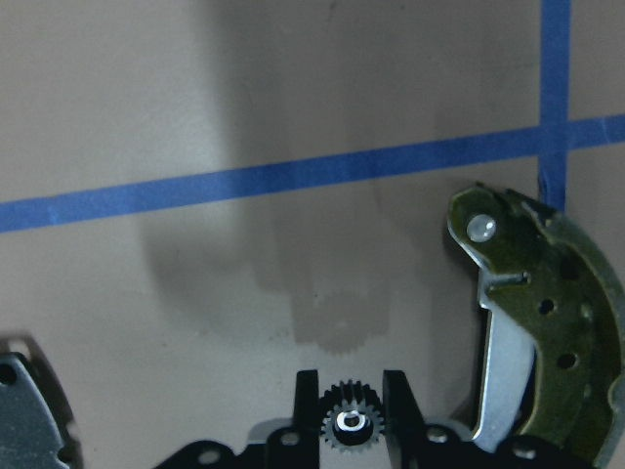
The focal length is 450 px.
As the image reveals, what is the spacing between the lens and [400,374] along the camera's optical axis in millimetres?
152

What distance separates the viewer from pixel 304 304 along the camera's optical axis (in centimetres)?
16.9

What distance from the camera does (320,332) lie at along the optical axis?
173 millimetres

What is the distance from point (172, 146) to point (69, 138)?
0.031 metres

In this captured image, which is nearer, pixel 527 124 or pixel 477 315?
pixel 527 124

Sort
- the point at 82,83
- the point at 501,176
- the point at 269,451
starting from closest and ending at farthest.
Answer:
1. the point at 269,451
2. the point at 82,83
3. the point at 501,176

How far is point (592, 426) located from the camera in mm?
170

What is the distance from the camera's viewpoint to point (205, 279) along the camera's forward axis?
0.162 meters

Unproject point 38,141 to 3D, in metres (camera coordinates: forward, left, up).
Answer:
(0.142, 0.087, 0.030)

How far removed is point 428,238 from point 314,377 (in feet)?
0.207

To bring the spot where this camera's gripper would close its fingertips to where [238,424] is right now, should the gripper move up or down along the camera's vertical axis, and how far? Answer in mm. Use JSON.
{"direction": "down", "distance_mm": 19}

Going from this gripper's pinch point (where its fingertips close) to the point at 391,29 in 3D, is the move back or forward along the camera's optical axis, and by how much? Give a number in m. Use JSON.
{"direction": "back", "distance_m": 0.020}

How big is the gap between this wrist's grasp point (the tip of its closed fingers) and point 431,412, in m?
0.050

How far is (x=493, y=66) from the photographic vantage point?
147 mm

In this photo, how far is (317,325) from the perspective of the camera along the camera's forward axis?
172 mm

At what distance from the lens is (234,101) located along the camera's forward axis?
14.3 centimetres

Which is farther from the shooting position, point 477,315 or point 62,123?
point 477,315

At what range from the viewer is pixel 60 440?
16.8 centimetres

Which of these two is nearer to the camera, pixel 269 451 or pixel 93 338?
pixel 269 451

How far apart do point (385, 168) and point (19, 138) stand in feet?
0.385

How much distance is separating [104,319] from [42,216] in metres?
0.041

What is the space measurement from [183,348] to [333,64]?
0.114 m

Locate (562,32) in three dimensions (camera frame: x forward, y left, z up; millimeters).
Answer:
(146, -80, 66)

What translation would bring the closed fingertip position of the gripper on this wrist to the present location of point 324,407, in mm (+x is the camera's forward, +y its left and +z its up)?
(-8, 9, 0)

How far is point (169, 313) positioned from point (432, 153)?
0.109m

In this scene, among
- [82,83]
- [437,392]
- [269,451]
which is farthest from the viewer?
[437,392]

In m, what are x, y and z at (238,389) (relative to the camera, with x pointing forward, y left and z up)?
(0.179, 0.030, -0.060)
